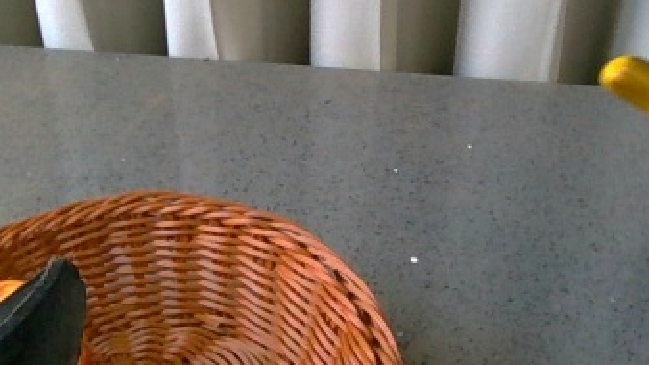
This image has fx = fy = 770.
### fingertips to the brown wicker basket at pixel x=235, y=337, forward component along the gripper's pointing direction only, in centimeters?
Roughly 21.0 cm.

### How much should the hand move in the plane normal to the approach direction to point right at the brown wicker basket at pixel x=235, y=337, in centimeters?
You'd move 5.1 cm left and 22.1 cm down.

